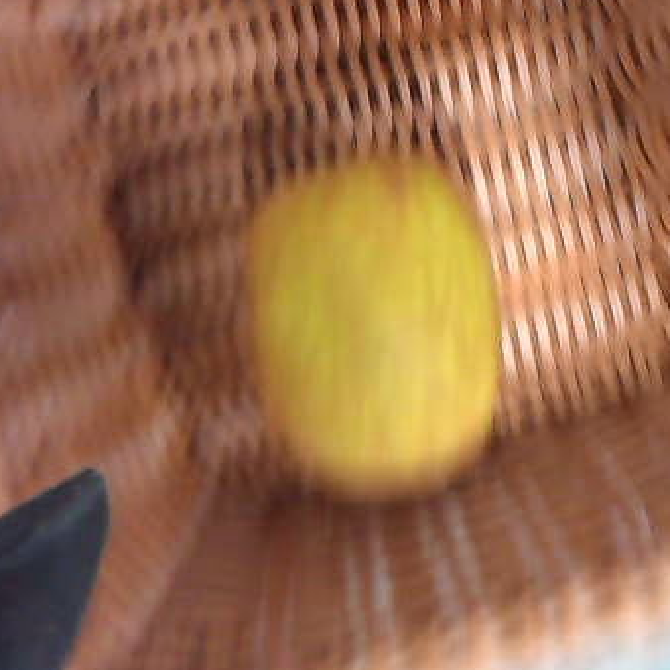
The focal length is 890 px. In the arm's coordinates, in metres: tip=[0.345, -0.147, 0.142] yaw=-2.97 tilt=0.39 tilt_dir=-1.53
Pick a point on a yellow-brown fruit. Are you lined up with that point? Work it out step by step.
Yellow-brown fruit: pixel (373, 322)
Going straight down, the gripper lands at: (432, 426)
Gap right in the picture ~ -0.012 m
Gap up in the picture ~ 0.021 m
Picture right, in the arm's axes = (cos(yaw), sin(yaw)) = (cos(-2.97), sin(-2.97)) = (-0.985, -0.171)
Picture up, in the arm's axes = (-sin(yaw), cos(yaw)) = (0.171, -0.985)
Move = gap right * picture right + gap up * picture up = -0.012 * (-0.985, -0.171) + 0.021 * (0.171, -0.985) = (0.015, -0.019) m
New position = tip + move = (0.345, -0.147) + (0.015, -0.019) = (0.360, -0.166) m
Length of the move = sqrt(0.015**2 + (-0.019)**2) = 0.024 m
Lined up (within 0.02 m)? 0.024 >= 0.02, so no
